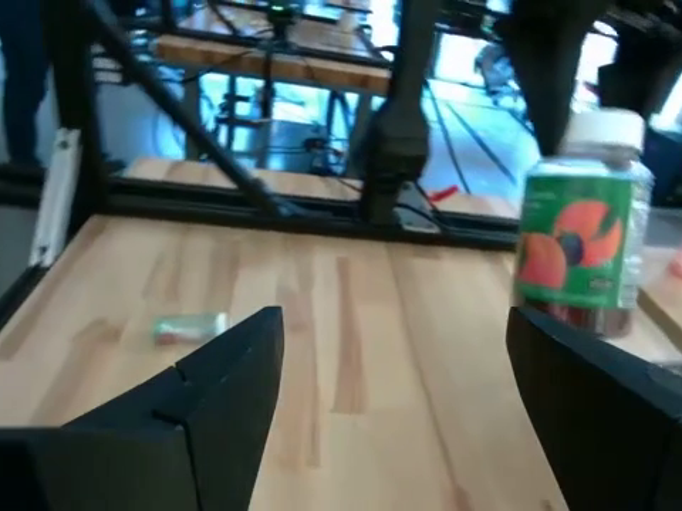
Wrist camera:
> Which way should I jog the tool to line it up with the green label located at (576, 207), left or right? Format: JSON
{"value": "right"}
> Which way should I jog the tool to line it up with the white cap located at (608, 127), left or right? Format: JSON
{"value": "right"}
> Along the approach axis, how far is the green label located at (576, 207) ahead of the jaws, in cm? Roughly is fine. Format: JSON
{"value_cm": 12}
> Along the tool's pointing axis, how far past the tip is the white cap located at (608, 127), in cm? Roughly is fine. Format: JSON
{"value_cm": 14}
